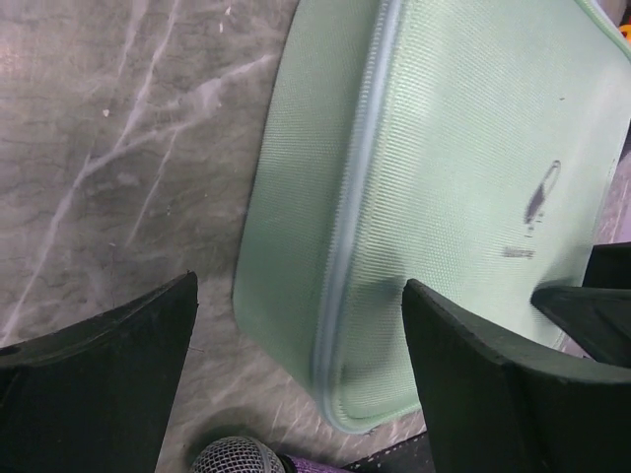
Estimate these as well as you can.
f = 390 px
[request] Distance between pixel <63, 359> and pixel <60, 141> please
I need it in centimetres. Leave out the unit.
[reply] 11.8
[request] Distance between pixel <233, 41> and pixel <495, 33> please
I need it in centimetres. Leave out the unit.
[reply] 11.8
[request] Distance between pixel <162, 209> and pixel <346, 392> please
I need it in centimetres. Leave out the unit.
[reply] 11.8
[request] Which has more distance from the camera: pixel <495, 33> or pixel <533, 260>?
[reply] pixel <533, 260>
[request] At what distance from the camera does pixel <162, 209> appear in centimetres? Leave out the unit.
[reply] 18.5
